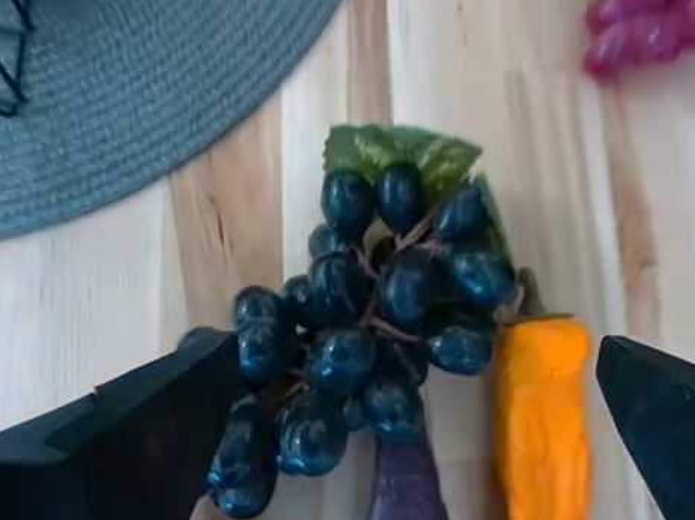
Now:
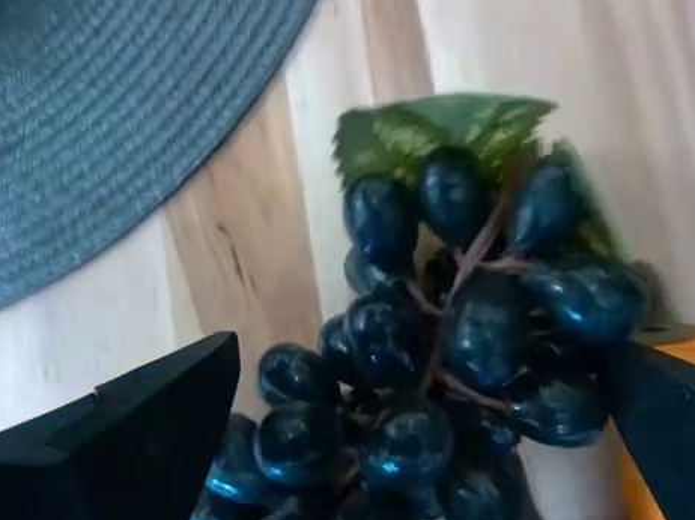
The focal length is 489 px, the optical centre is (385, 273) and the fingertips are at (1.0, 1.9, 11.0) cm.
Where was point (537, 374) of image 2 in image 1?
[443, 321]
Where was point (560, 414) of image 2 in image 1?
[456, 348]
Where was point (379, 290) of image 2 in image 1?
[336, 252]
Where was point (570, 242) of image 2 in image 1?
[477, 238]
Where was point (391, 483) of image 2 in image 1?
[326, 381]
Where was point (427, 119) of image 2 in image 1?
[393, 142]
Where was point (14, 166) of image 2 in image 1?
[46, 123]
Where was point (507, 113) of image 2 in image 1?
[450, 150]
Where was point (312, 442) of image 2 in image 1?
[273, 346]
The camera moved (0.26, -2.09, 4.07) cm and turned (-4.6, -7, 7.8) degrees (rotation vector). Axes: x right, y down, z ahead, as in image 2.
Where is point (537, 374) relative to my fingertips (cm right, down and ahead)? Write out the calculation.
Match in image 1: (443, 321)
Lens distortion: small
Corrected for the turn = (443, 321) rotated by (4.6, 7, -7.8) degrees = (508, 270)
Shift in y = 270 - 374 = -104 px
Pixels from centre = 270 - 273 = -3 px
Depth = (focal length * move down - pixels from centre * move ahead) / shift = (489 * (-2.09) - (-3) * 4.07) / (-104) = (-1022.01 - (-12.21)) / (-104) = -1009.8 / (-104) = 9.7 cm
Right of the camera = (x - centre x) * depth / focal length = (537 - 385) * 9.7 / 489 = 3.0 cm
Down from the camera = (y - centre y) * depth / focal length = (374 - 273) * 9.7 / 489 = 2.0 cm
Offset = (right, down, depth) - fingertips = (3.0, 2.0, 9.7) - (1.0, 1.9, 11.0) = (2.0, 0.1, -1.3) cm
Would closing now pinch that exact spot? maybe
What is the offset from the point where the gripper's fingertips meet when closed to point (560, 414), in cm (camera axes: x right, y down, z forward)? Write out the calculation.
Match in image 1: (456, 348)
Lens distortion: small
Corrected for the turn = (456, 348) rotated by (4.6, 7, -7.8) degrees = (525, 295)
Shift in y = 295 - 414 = -119 px
Pixels from centre = 295 - 273 = 22 px
Depth = (focal length * move down - pixels from centre * move ahead) / shift = (489 * (-2.09) - 22 * 4.07) / (-119) = (-1022.01 - 89.54) / (-119) = -1111.55 / (-119) = 9.3 cm
Right of the camera = (x - centre x) * depth / focal length = (560 - 385) * 9.3 / 489 = 3.3 cm
Down from the camera = (y - centre y) * depth / focal length = (414 - 273) * 9.3 / 489 = 2.7 cm
Offset = (right, down, depth) - fingertips = (3.3, 2.7, 9.3) - (1.0, 1.9, 11.0) = (2.3, 0.8, -1.7) cm
Would closing now pinch that exact spot? maybe
